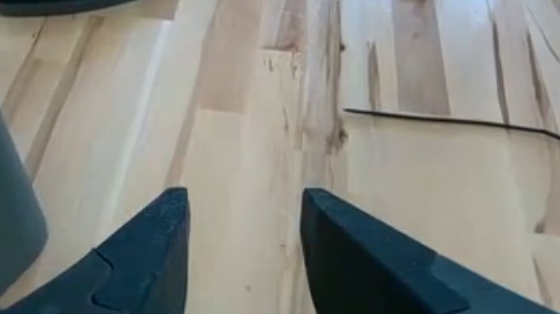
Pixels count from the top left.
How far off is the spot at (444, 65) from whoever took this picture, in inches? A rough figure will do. 21 in from the camera.
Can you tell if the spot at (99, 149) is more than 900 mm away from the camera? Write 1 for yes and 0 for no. 0
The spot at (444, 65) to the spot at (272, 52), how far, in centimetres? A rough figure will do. Best guess: 16 cm.
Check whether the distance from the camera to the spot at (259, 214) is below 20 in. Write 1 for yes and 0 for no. 1
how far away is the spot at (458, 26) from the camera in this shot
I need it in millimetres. About 555 mm.
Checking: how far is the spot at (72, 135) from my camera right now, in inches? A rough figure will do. It's about 17 in away.
